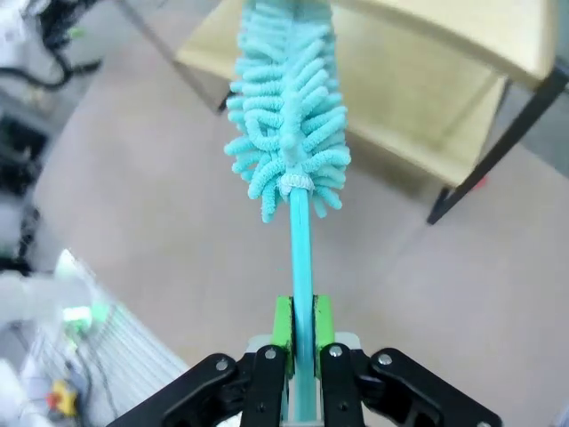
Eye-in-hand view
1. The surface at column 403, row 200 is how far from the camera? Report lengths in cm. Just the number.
42.8
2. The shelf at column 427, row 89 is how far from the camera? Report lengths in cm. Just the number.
28.6
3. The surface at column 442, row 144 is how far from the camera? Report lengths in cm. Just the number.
27.4
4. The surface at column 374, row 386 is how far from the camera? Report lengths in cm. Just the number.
9.6
